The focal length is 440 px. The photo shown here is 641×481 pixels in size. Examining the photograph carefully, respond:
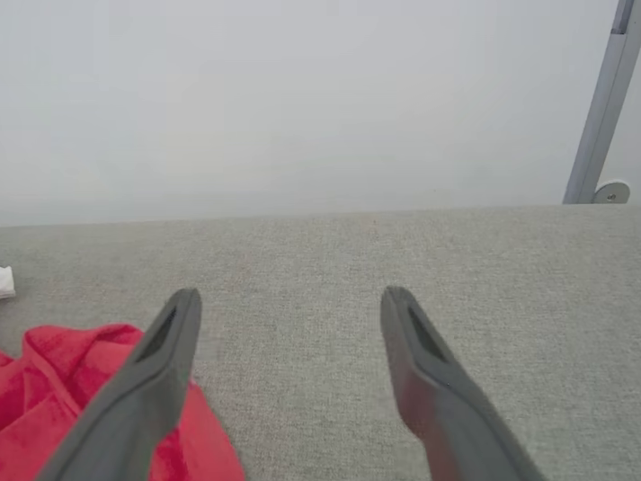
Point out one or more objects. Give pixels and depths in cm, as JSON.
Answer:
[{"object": "metal pole", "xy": [619, 55], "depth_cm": 50.5}, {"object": "grey cushion", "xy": [514, 278], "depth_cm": 32.1}]

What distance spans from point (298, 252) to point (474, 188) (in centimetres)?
30.1

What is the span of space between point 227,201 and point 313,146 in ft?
0.45

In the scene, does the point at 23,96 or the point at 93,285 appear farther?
the point at 23,96

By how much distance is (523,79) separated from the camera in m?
0.48

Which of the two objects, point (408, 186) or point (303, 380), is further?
point (408, 186)

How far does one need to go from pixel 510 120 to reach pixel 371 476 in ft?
1.40

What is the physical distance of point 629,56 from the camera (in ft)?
1.66

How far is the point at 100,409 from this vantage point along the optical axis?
0.07 metres

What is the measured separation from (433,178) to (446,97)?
101 millimetres

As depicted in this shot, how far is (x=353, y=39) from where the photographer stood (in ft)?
1.50

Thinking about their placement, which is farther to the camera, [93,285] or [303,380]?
[93,285]

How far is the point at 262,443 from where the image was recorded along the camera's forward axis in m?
0.23

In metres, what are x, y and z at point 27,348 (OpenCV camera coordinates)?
(-0.163, 0.061, 0.237)

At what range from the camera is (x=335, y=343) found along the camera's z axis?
275 millimetres

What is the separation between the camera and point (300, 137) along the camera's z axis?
1.717 feet

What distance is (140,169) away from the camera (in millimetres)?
549

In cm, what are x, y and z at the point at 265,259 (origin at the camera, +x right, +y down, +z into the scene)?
(-4.3, 1.5, 34.9)
